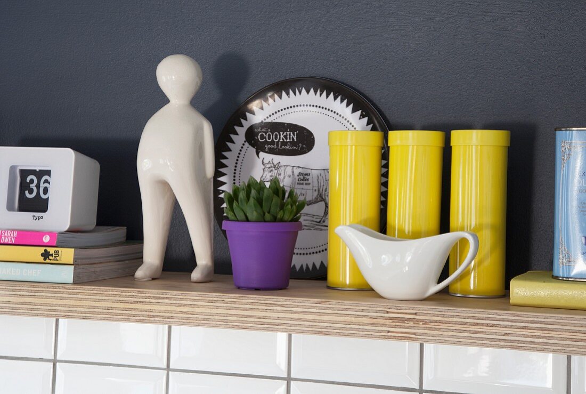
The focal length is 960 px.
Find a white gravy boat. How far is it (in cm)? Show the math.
Location: (404, 260)
Edge pixels: (352, 255), (466, 266)
Apparent size = sqrt((466 - 352)**2 + (266 - 255)**2) = 115 px
True size ~ 13.7 cm
Distance = focal length * true size / apparent size = 960 * 13.7 / 115 = 114.4 cm
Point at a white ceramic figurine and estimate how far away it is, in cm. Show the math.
Location: (176, 170)
Edge pixels: (178, 54), (192, 280)
Apparent size = sqrt((192 - 178)**2 + (280 - 54)**2) = 226 px
True size ~ 30.3 cm
Distance = focal length * true size / apparent size = 960 * 30.3 / 226 = 128.7 cm
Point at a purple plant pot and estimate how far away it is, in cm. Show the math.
Location: (261, 252)
Edge pixels: (257, 222), (267, 289)
Apparent size = sqrt((267 - 257)**2 + (289 - 222)**2) = 68 px
True size ~ 8.7 cm
Distance = focal length * true size / apparent size = 960 * 8.7 / 68 = 122.8 cm
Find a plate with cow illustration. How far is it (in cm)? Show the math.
Location: (294, 153)
Edge pixels: (291, 276), (296, 79)
Apparent size = sqrt((296 - 291)**2 + (276 - 79)**2) = 197 px
True size ~ 27.9 cm
Distance = focal length * true size / apparent size = 960 * 27.9 / 197 = 136.0 cm
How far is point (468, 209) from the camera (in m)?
1.200
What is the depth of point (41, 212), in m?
1.309
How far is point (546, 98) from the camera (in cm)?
128.5
